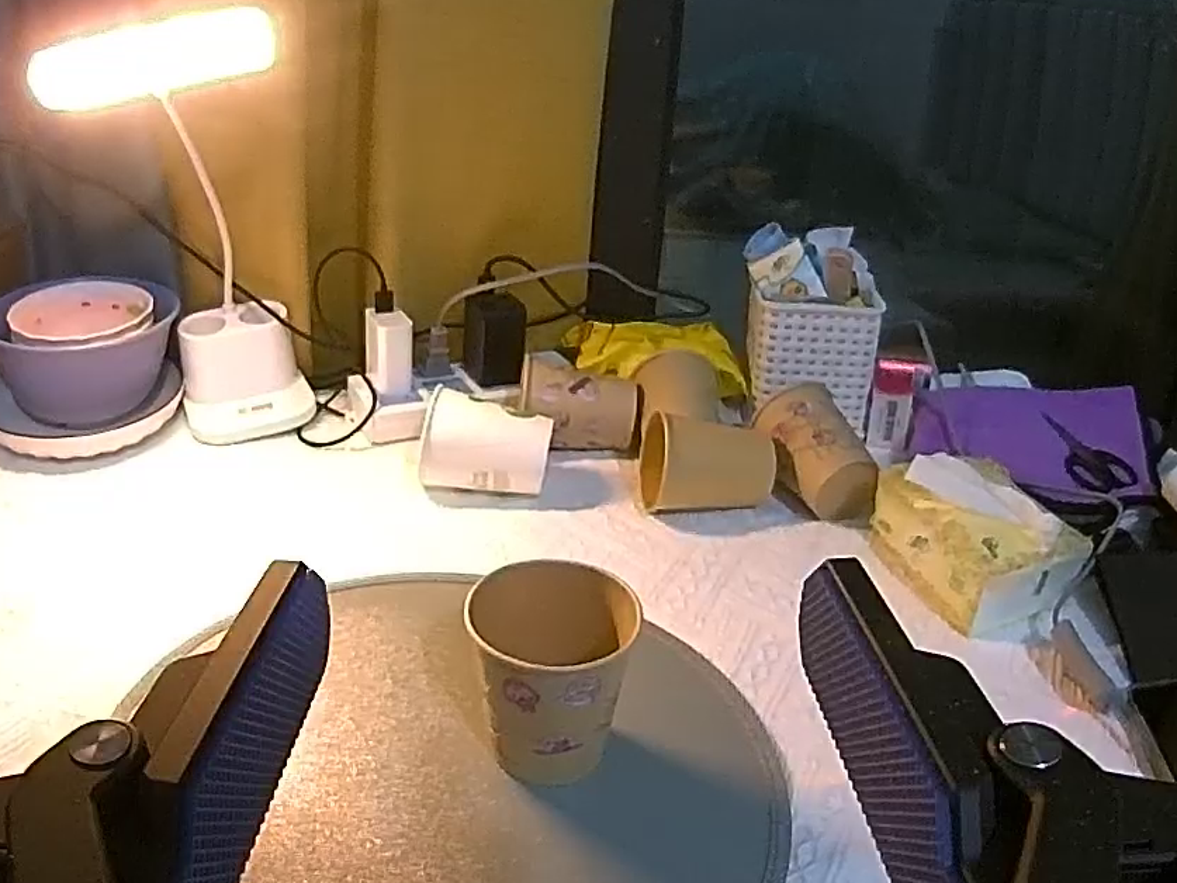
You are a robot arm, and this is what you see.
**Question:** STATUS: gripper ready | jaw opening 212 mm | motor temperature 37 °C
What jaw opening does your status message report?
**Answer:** The status message reports a jaw opening of 212 mm.

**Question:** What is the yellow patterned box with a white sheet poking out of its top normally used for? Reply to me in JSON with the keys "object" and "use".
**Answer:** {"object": "tissue box", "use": "holding and dispensing paper tissues"}

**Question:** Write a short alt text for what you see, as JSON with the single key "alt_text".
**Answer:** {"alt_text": "A paper cup standing on a round mat between two gripper jaws, with more cups lying on a cluttered table behind it."}

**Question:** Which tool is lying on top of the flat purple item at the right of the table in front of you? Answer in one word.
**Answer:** Scissors

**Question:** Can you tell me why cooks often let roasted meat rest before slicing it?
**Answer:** Resting helps the meat hold on to its juices, so less runs out when it's cut.

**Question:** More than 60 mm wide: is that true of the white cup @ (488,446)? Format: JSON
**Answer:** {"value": true}

